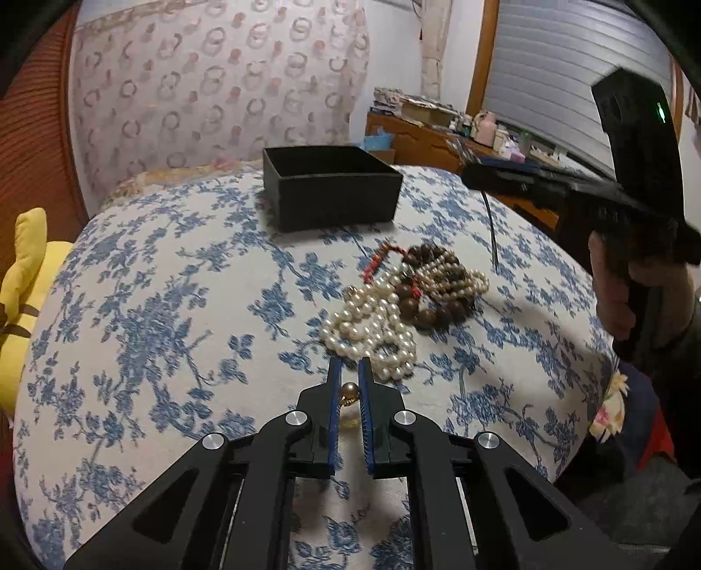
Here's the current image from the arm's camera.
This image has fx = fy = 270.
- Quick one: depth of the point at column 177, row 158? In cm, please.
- I'd say 149.7 centimetres.
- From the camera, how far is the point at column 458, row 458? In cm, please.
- It's 6.5 centimetres away.
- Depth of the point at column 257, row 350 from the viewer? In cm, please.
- About 15.4 centimetres from the camera.
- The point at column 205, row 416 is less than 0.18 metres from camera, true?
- Yes
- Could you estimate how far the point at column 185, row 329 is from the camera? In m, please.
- 0.156 metres.
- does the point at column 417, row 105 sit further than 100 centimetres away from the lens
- Yes
